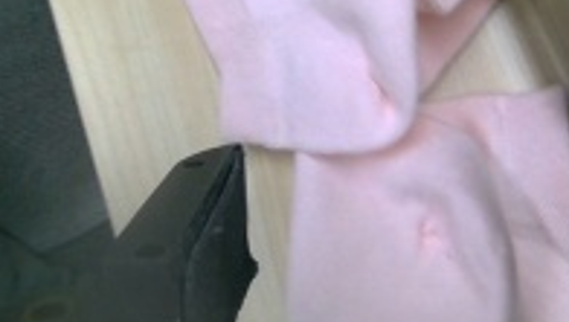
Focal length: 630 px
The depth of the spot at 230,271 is 95 millimeters.
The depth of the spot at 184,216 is 84 millimeters.
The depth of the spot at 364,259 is 195 millimeters.
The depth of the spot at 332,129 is 202 millimeters.
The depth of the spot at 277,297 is 203 millimeters.
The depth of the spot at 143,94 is 226 millimeters.
